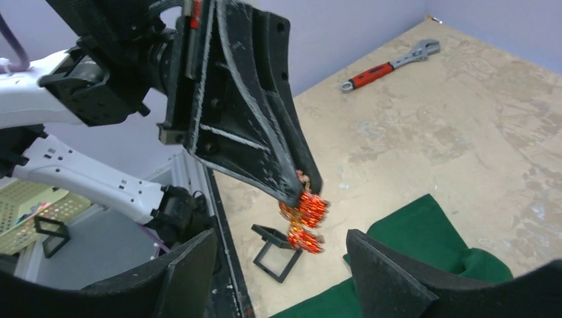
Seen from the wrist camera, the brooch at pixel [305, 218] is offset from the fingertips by 1.3 cm right.
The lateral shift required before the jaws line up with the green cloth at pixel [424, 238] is 22.1 cm right.
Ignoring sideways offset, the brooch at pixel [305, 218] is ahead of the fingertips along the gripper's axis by 1.0 cm.
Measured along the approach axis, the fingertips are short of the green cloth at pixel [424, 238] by 16.5 cm.
